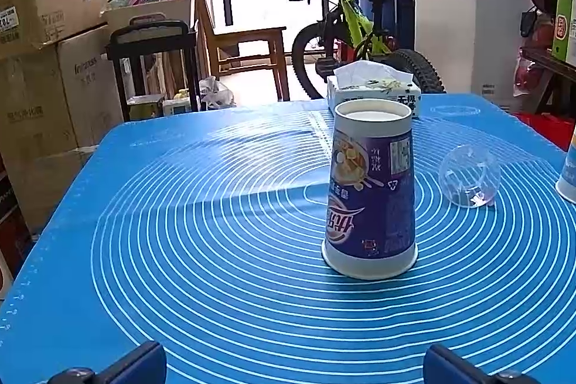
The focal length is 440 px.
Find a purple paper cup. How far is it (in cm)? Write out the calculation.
Location: (370, 190)
Opposite edges: (329, 189), (414, 189)
Apparent size = 414 − 329 = 85 px
Actual size ≈ 6.4 cm
Distance from the camera = focal length × actual size ÷ apparent size = 440 × 6.4 ÷ 85 = 33.1 cm
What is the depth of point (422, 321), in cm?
30.0
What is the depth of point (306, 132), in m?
0.612
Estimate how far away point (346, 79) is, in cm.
61.6
